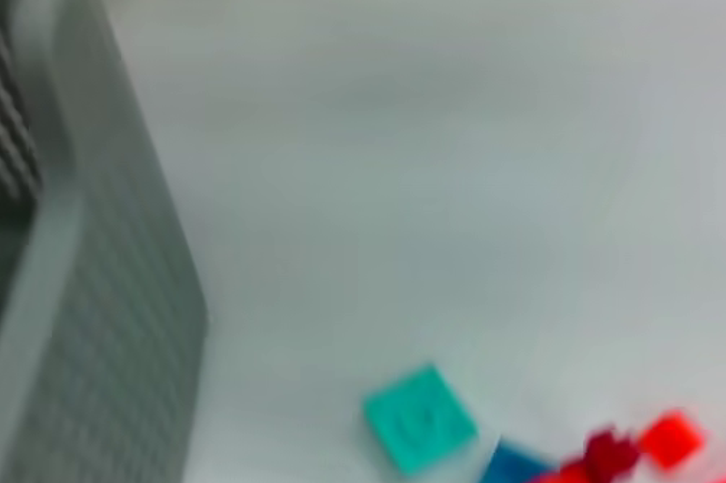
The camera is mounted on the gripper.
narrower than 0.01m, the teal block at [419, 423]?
no

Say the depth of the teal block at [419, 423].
316mm

